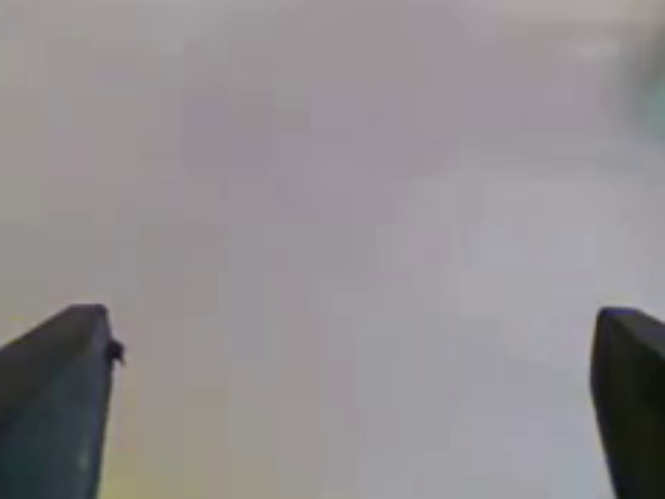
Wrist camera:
Query: how far away is point 445,339 from the camera in this shot
Result: Around 21.8 cm.
Query: distance from point 637,30 to point 199,216?
Result: Around 10.2 cm.
Query: I want to know how far point 505,176 is from the camera.
Result: Around 20.5 cm.
Query: Quick one: depth of point 199,216?
Result: Around 21.2 cm.
Query: Find the depth of point 4,58.
Result: Around 20.3 cm.
Query: Could you work out the distance between point 113,184 and point 505,176?
Result: Around 8.8 cm.
Query: is point 637,30 closer than 11 cm to the camera
Answer yes or no.
Result: No.
